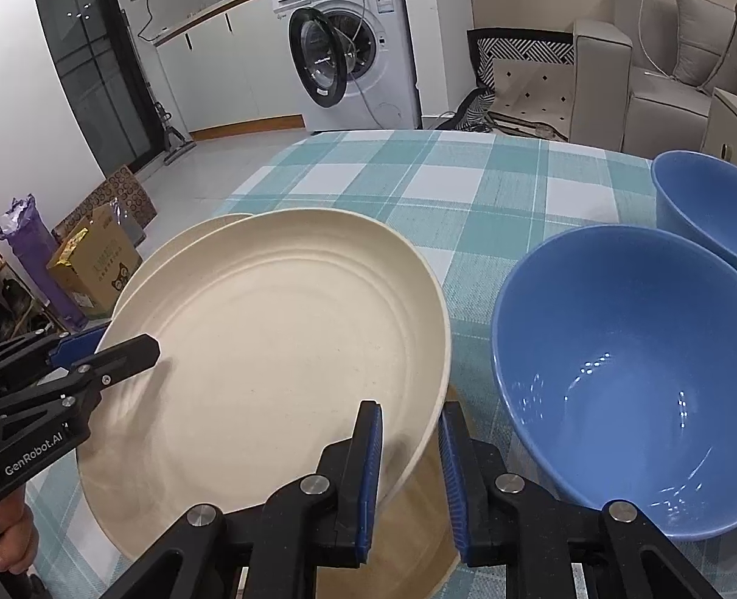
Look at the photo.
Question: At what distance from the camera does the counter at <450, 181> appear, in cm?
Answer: Depth: 38.9 cm.

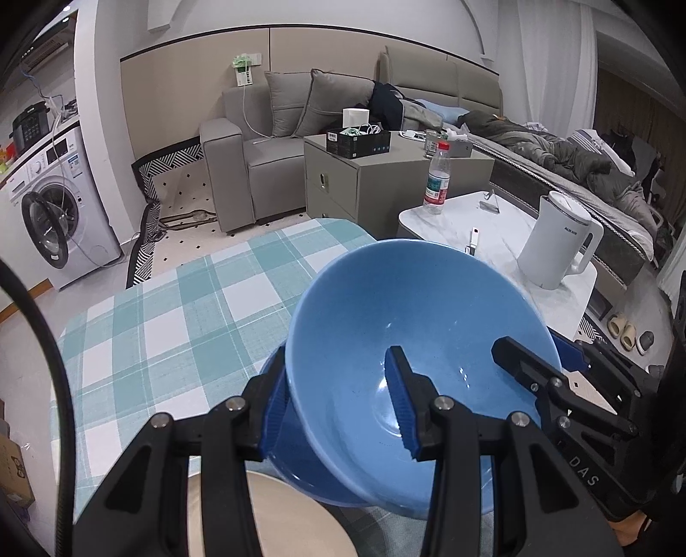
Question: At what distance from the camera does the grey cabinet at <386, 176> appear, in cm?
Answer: Depth: 74.1 cm.

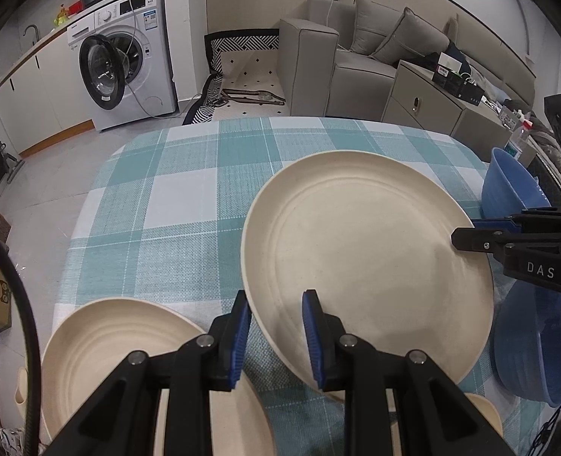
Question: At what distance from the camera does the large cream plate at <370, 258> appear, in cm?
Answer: Depth: 15.7 cm.

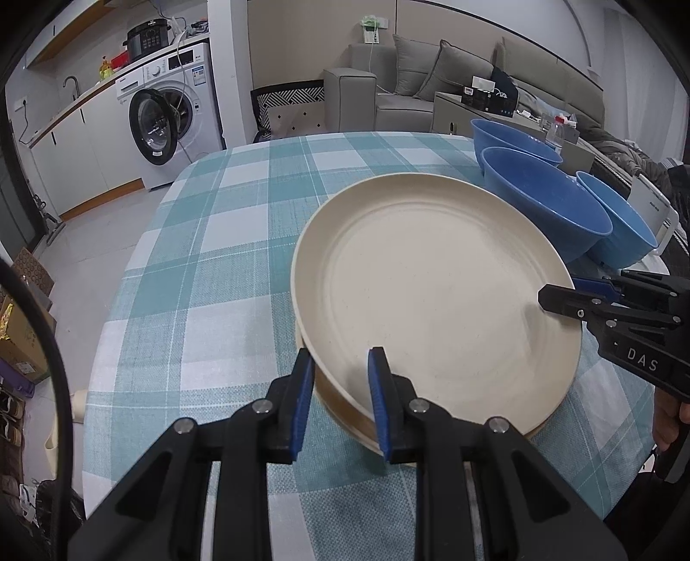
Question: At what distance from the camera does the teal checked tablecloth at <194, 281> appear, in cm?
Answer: Depth: 22.2 cm.

